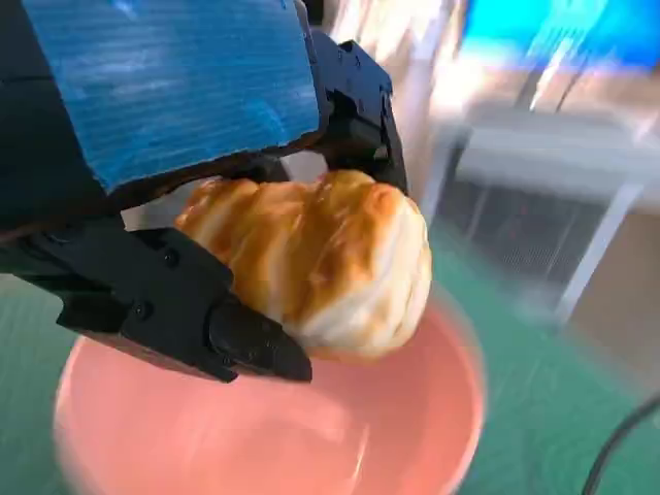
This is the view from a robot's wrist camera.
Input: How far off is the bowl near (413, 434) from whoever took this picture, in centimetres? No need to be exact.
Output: That's 22 centimetres.
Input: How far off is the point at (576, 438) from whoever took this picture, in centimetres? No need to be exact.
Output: That's 27 centimetres.
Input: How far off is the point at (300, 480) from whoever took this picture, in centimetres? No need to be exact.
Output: That's 23 centimetres.
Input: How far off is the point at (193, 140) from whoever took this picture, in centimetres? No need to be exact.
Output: That's 6 centimetres.
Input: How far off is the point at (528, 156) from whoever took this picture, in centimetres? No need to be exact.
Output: That's 95 centimetres.
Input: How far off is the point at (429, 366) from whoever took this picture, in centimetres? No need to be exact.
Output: That's 23 centimetres.
